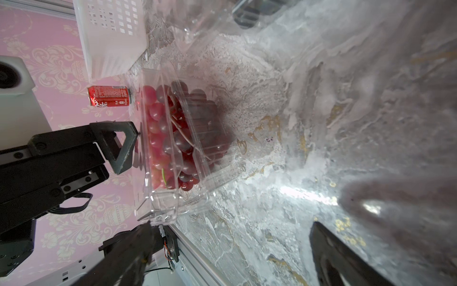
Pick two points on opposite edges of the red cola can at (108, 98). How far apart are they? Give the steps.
Real span ≈ 6.4 cm
Edges: (108, 86), (108, 106)
Span in the image = 106 − 86 = 20 px
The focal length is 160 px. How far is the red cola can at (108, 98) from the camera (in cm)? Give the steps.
Distance from the camera = focal length × real span / span in the image = 160 × 6.4 / 20 = 51.2 cm
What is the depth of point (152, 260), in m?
0.461
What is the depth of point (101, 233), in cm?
64.4
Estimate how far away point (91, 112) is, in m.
0.642
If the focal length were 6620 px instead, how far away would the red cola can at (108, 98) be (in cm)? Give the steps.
Distance from the camera = focal length × real span / span in the image = 6620 × 6.4 / 20 = 2118.4 cm
